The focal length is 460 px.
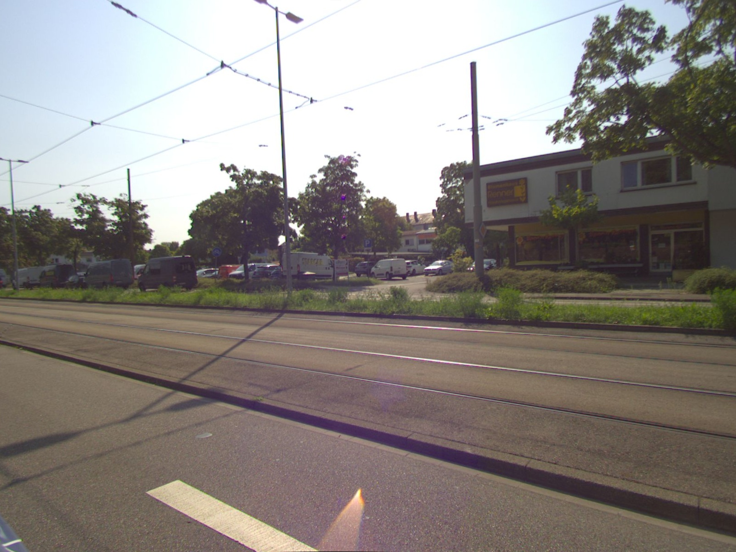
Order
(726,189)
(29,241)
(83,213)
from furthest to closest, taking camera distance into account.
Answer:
(29,241) > (83,213) > (726,189)

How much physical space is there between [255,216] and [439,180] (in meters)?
32.8

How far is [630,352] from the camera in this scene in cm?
719

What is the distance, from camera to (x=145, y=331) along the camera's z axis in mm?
11307

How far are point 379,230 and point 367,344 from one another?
148 feet

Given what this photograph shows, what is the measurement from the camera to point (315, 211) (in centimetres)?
3436

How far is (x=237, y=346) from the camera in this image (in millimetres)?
8779

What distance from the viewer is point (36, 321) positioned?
15398mm

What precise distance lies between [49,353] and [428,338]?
7.44 meters

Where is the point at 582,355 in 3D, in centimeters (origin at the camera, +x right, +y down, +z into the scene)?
(315, 114, 699)

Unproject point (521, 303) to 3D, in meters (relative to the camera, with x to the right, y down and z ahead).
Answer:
(3.75, 0.66, 11.51)

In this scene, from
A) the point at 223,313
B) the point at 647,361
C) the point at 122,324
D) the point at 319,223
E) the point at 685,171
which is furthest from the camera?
the point at 319,223

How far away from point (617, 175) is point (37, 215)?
6284 cm

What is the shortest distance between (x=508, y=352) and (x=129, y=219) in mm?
42891

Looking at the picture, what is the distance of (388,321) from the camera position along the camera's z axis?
38.0ft

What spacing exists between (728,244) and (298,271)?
27.2 meters

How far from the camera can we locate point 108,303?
845 inches

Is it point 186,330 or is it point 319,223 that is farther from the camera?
point 319,223

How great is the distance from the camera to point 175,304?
18210mm

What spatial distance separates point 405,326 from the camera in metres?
10.7

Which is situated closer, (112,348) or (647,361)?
(647,361)

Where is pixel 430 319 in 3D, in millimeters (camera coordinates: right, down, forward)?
(1517, 1037, 11330)

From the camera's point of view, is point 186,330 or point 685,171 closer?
point 186,330
